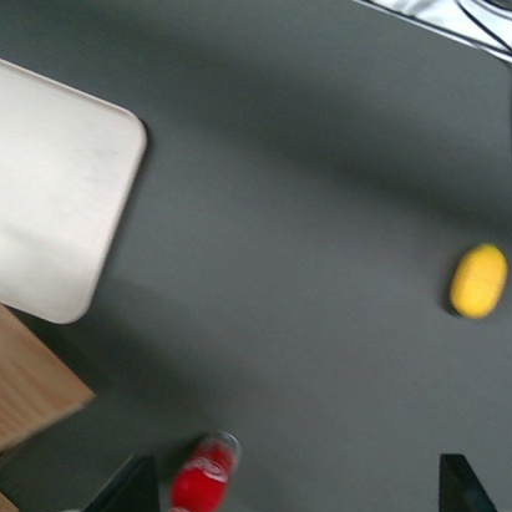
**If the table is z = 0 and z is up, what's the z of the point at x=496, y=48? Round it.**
0in

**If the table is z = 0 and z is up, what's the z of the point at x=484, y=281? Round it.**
2in

